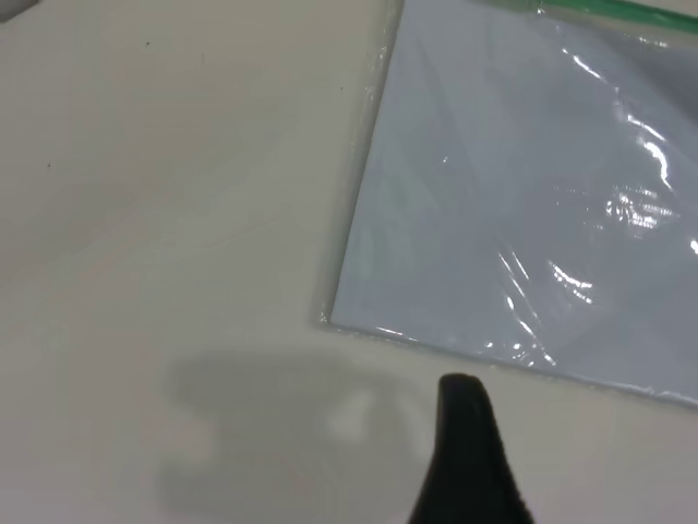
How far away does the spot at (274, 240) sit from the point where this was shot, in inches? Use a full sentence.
The range from the camera to the spot at (274, 240) is 16 inches.
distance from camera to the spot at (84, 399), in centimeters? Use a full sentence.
The spot at (84, 399) appears at a camera distance of 38 centimeters.
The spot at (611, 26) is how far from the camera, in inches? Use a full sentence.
The camera sees the spot at (611, 26) at a depth of 17 inches.
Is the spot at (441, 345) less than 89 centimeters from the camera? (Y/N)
Y
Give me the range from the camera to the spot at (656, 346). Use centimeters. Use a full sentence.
The depth of the spot at (656, 346) is 41 centimeters.
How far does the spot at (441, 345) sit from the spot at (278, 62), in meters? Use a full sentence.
The 3D distance between the spot at (278, 62) and the spot at (441, 345) comes to 0.20 meters.
